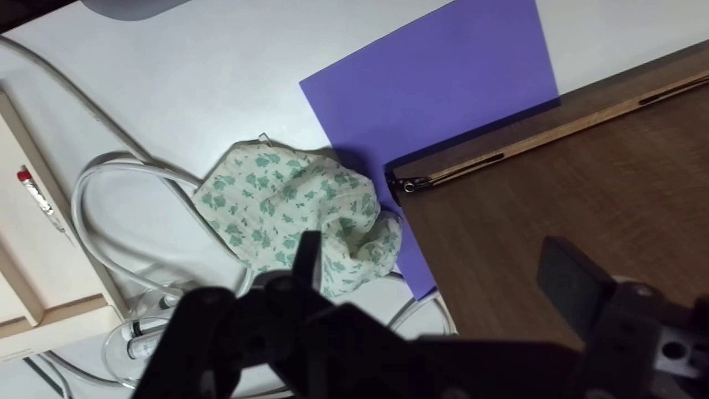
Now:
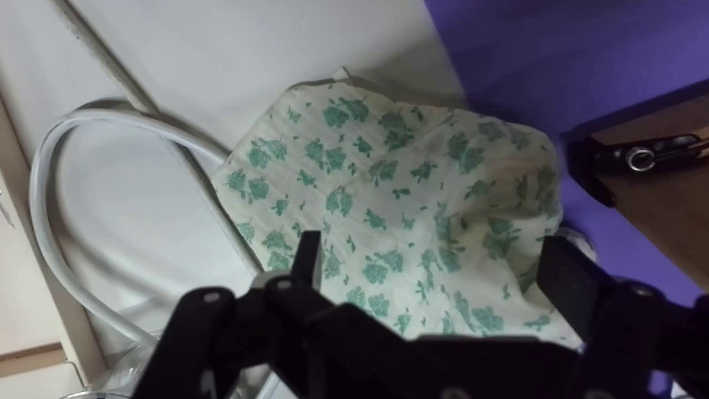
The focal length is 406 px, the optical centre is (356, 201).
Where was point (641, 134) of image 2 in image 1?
[410, 173]
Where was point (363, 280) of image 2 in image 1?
[283, 248]
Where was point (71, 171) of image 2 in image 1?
[94, 195]
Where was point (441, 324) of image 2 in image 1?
[322, 266]
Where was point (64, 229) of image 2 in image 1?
[92, 228]
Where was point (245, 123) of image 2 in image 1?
[208, 164]
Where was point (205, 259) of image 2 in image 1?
[188, 239]
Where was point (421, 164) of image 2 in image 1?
[309, 191]
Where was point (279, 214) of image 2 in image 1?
[233, 214]
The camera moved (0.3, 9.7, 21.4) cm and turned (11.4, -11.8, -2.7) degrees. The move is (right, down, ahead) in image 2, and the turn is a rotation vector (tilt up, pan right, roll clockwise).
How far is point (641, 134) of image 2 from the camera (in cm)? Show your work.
In image 1: (410, 173)
Lens distortion: small
Corrected for the turn = (410, 173) rotated by (-11.4, 11.8, 2.7) degrees = (499, 260)
Disparity in x = 499 - 641 = -142 px
Pixels from centre = 499 - 356 = 143 px
Depth = (focal length · move right - pixels from centre · move ahead) / disparity = (406 · 0.3 - 143 · 21.4) / (-142) = (121.8 - 3060.2) / (-142) = -2938.4 / (-142) = 20.7 cm
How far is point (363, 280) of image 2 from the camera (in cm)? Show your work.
In image 1: (283, 248)
Lens distortion: small
Corrected for the turn = (283, 248) rotated by (-11.4, 11.8, 2.7) degrees = (362, 330)
Disparity in y = 330 - 280 = 50 px
Pixels from centre = 330 - 201 = 129 px
Depth = (focal length · move down - pixels from centre · move ahead) / disparity = (406 · 9.7 - 129 · 21.4) / 50 = (3938.2 - 2760.6) / 50 = 1177.6 / 50 = 23.6 cm
